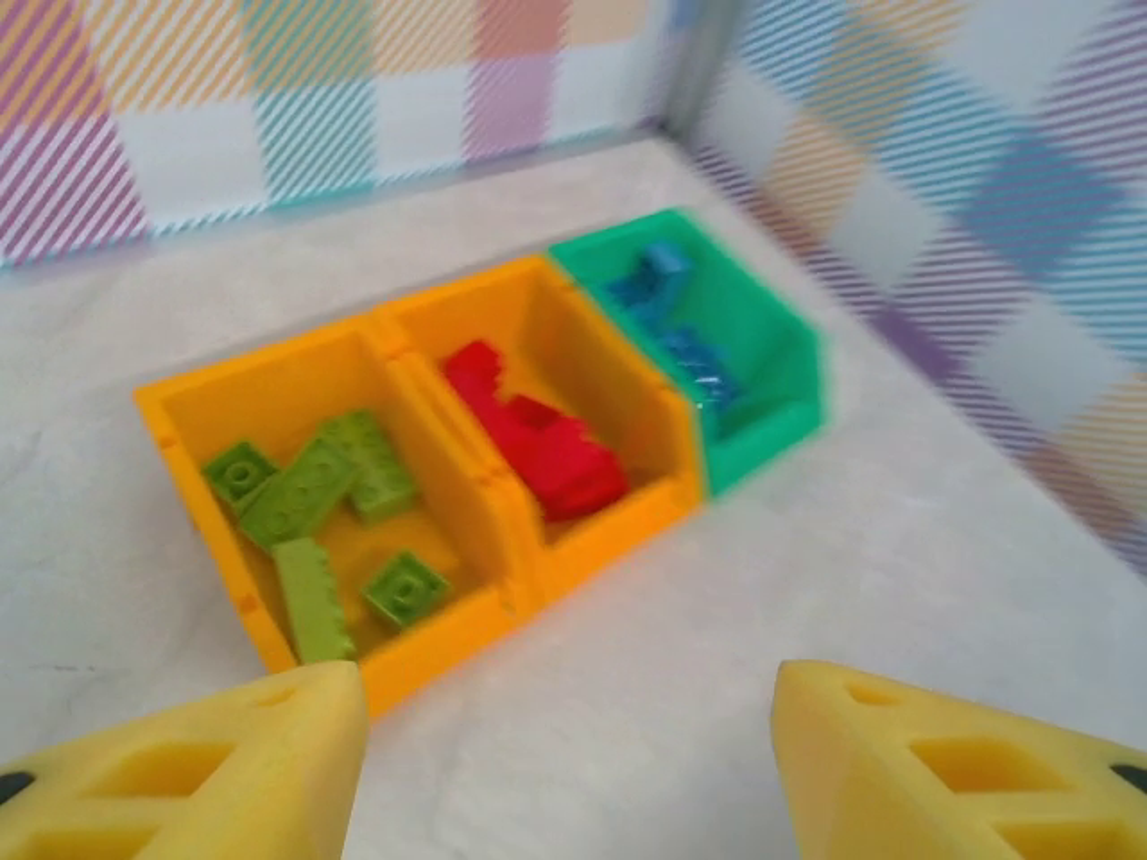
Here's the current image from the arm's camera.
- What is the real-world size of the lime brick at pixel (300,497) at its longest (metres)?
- Roughly 0.062 metres
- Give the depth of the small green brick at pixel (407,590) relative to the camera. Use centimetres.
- Roughly 35.4 centimetres
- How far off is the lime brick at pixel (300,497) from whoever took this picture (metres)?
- Roughly 0.364 metres
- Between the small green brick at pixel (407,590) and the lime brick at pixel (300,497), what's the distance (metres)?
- Roughly 0.075 metres
